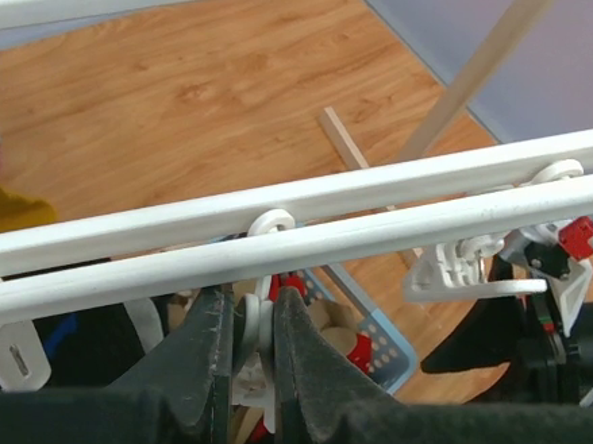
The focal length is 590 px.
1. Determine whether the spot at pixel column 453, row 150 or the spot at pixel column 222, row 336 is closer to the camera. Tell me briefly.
It's the spot at pixel column 222, row 336.
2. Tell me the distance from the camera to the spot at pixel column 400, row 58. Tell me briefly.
Looks like 35.2 in.
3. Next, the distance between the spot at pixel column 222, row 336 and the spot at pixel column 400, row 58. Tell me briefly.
~33.6 in
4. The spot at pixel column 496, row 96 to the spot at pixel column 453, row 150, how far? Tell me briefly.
Close to 6.4 in.
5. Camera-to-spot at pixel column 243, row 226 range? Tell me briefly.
That's 5.1 in.
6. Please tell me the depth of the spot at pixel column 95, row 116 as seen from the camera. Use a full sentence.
The camera is 26.5 in from the spot at pixel column 95, row 116.
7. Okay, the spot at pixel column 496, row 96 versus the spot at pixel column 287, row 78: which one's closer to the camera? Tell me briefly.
The spot at pixel column 287, row 78 sits closer.
